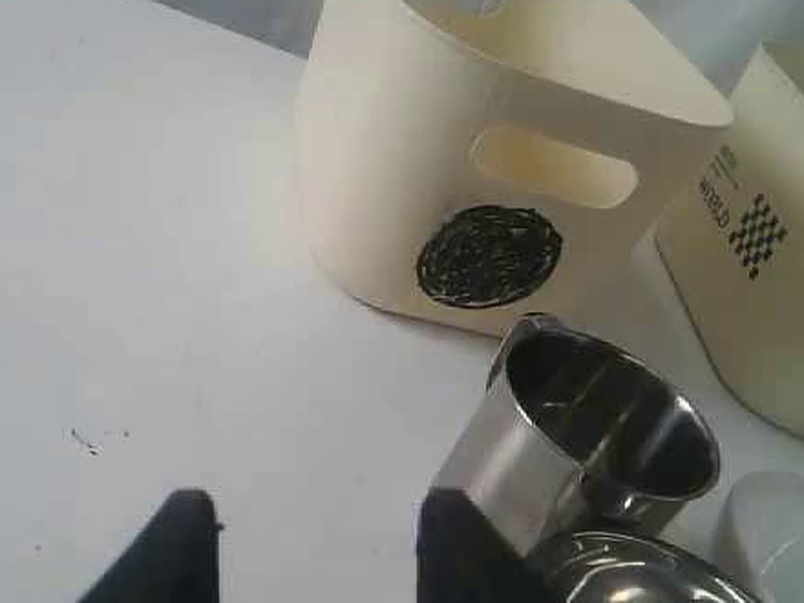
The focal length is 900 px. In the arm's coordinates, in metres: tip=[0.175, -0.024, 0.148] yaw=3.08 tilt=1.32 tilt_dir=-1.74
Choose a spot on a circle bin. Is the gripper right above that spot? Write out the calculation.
Circle bin: at (492, 156)
Going straight down, the gripper lands: below the image
Error right in the image ≈ 0.109 m
Error up in the image ≈ 0.295 m
Image right, in the arm's axes = (cos(yaw), sin(yaw)) = (cos(3.08), sin(3.08)) = (-0.998, 0.062)
Image up, in the arm's axes = (-sin(yaw), cos(yaw)) = (-0.062, -0.998)
Move = error right × image right + error up × image up = 0.109 × (-0.998, 0.062) + 0.295 × (-0.062, -0.998) = (-0.127, -0.288) m
New position = tip + move = (0.175, -0.024) + (-0.127, -0.288) = (0.048, -0.312) m
Distance to move = √((-0.127)² + (-0.288)²) = 0.315 m
Lined up (within 0.02 m)? 0.315 ≥ 0.02, so no
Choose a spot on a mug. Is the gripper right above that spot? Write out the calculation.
Mug: at (583, 437)
Going straight down, the gripper lands: below the image
Error right in the image ≈ 0.160 m
Error up in the image ≈ 0.184 m
Image right, in the arm's axes = (cos(yaw), sin(yaw)) = (cos(3.08), sin(3.08)) = (-0.998, 0.062)
Image up, in the arm's axes = (-sin(yaw), cos(yaw)) = (-0.062, -0.998)
Move = error right × image right + error up × image up = 0.160 × (-0.998, 0.062) + 0.184 × (-0.062, -0.998) = (-0.171, -0.174) m
New position = tip + move = (0.175, -0.024) + (-0.171, -0.174) = (0.004, -0.198) m
Distance to move = √((-0.171)² + (-0.174)²) = 0.244 m
Lined up (within 0.02 m)? 0.244 ≥ 0.02, so no
